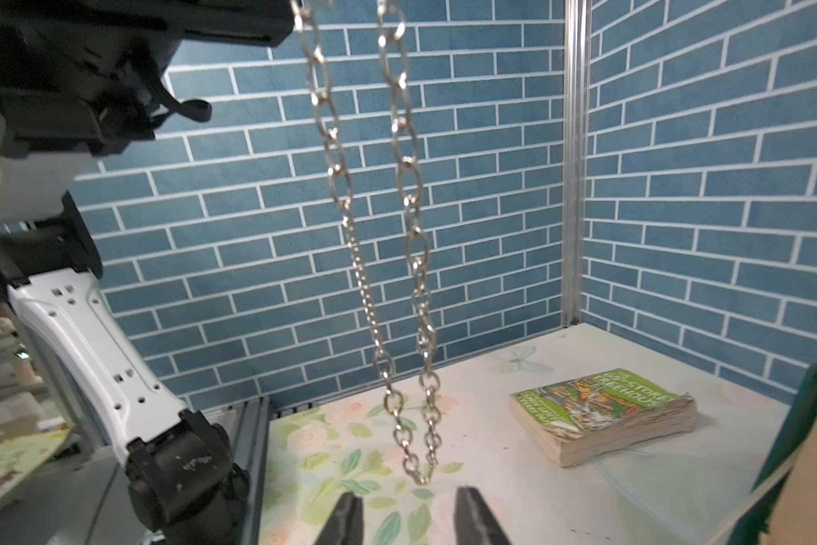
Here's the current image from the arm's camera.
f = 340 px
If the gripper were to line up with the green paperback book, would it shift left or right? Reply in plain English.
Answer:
right
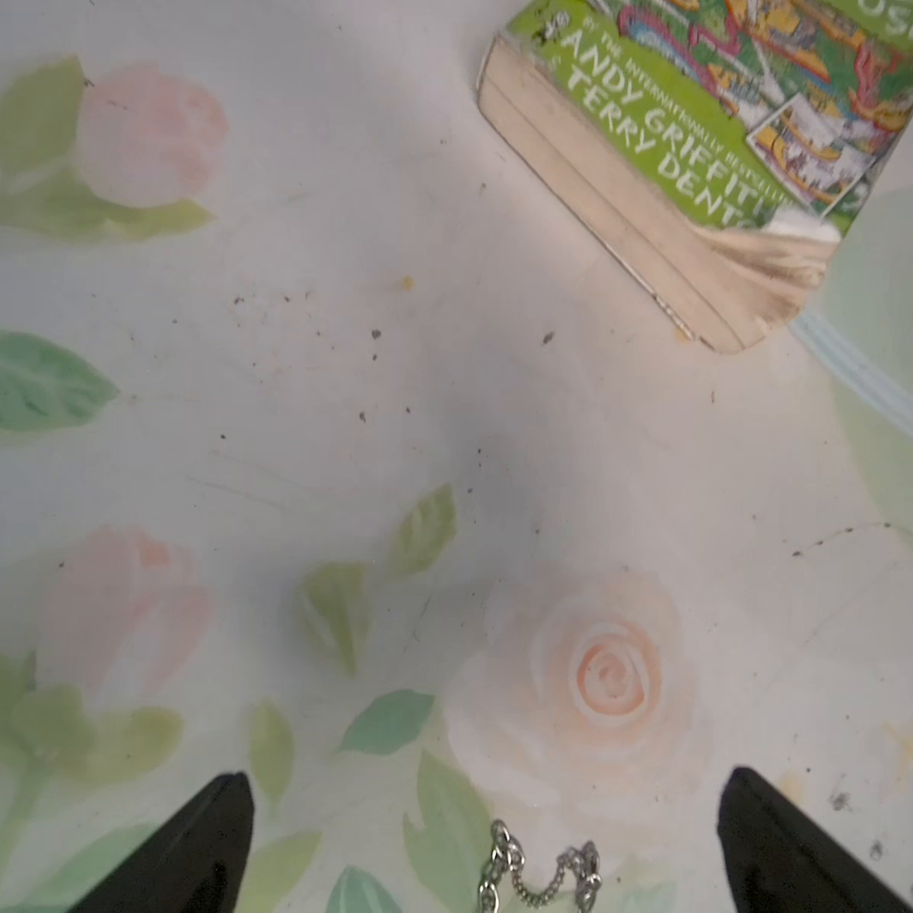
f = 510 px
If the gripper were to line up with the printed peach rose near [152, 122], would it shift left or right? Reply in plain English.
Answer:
left
